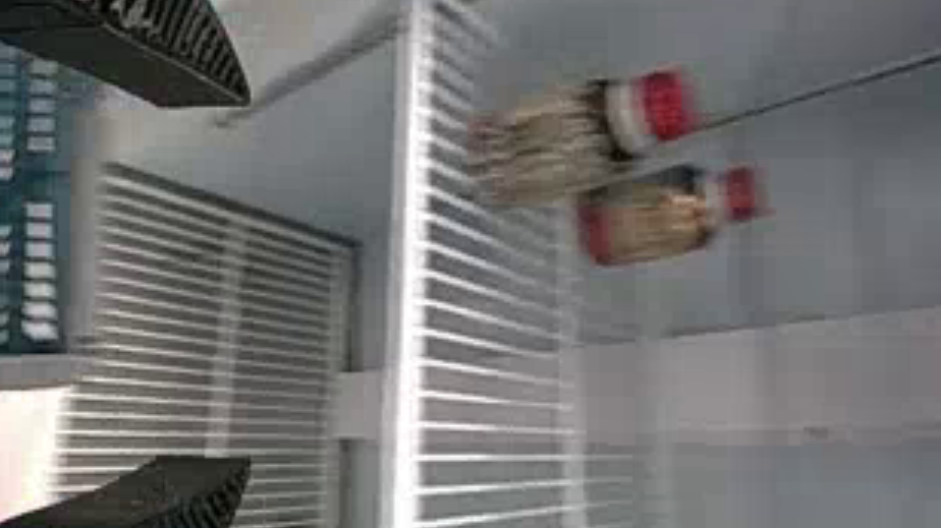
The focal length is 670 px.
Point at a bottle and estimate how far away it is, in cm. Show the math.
Pixel: (557, 144)
Opposite edges: (471, 176), (685, 93)
Apparent size = sqrt((685 - 471)^2 + (176 - 93)^2) = 230 px
True size: about 13.3 cm
Distance from the camera = focal length * true size / apparent size = 670 * 13.3 / 230 = 38.7 cm
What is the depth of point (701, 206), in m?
0.46
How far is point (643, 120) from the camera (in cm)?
36.2
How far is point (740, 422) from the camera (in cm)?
56.2
